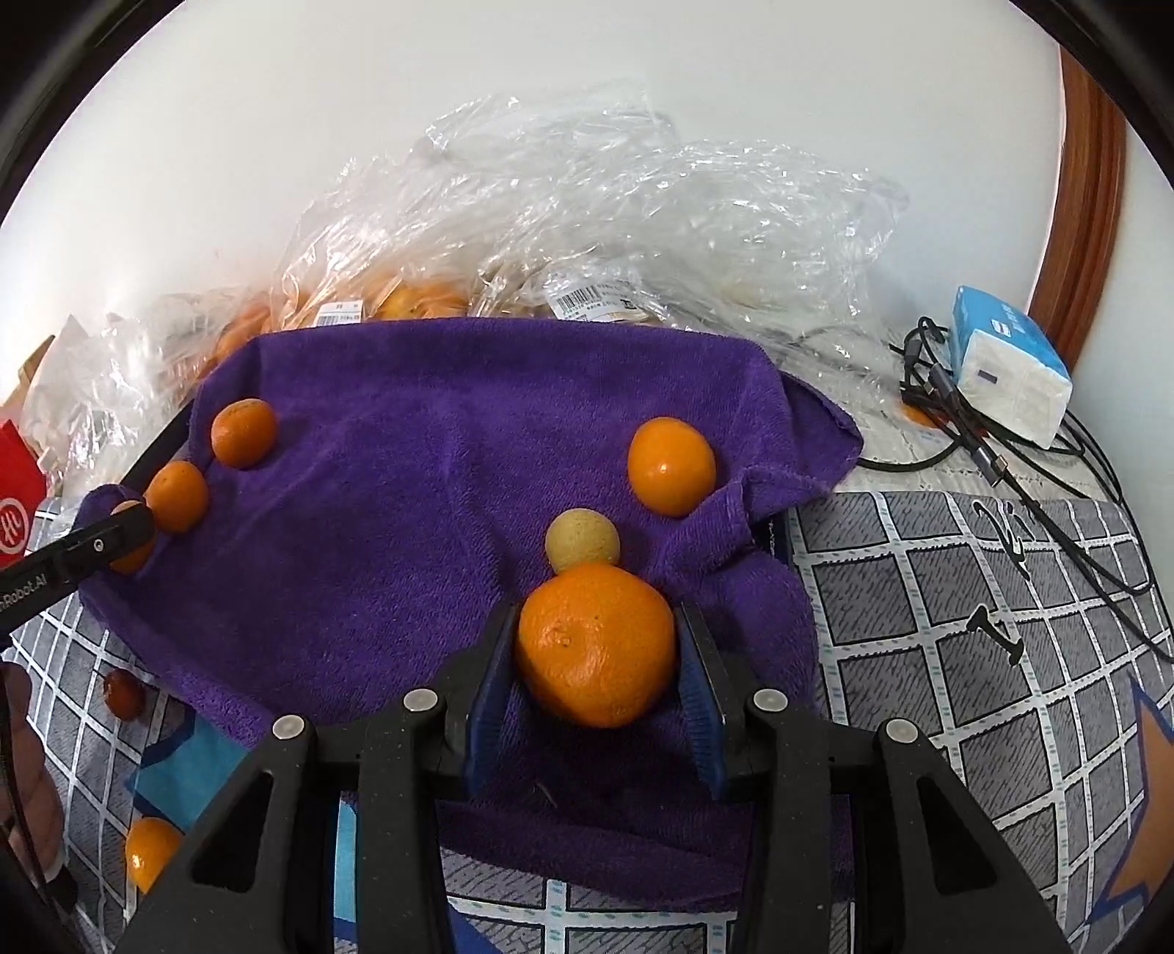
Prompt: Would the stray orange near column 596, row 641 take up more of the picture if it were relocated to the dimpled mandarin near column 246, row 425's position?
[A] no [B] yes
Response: A

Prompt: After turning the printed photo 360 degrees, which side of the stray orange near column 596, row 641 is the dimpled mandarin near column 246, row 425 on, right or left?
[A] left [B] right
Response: A

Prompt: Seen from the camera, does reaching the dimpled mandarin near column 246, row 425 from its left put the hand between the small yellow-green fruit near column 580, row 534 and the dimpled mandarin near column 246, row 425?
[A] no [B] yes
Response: A

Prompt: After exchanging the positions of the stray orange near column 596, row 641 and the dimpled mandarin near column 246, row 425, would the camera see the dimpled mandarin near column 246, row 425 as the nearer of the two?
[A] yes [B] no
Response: A

